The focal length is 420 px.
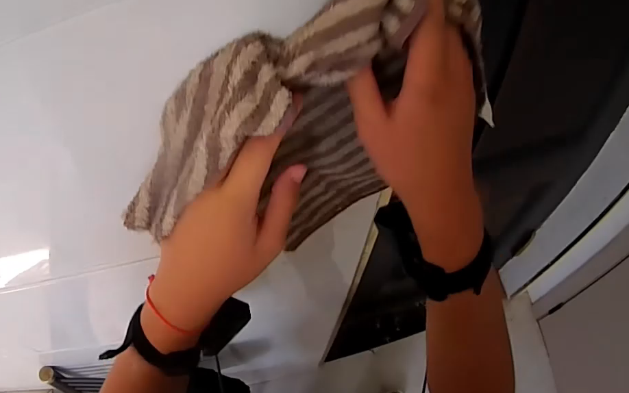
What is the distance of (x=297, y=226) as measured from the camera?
418mm

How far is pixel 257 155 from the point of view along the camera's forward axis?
0.24 metres

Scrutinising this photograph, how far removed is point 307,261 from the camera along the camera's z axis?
1.53 metres

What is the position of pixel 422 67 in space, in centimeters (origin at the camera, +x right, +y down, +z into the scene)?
(6.6, -7.2, 23.1)

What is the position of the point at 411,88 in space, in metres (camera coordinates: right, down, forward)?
(0.060, -0.062, 0.239)

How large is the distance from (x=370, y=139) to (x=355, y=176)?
13.9cm

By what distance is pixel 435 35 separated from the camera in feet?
0.73

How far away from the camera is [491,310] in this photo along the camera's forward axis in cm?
31.6

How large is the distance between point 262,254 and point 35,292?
1203mm

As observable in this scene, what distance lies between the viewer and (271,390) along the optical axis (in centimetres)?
146.8

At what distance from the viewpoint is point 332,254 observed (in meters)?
1.49

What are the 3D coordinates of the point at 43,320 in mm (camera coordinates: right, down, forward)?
(-813, 395, 1057)

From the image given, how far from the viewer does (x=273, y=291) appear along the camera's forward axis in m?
1.50

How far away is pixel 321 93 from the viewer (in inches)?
11.59
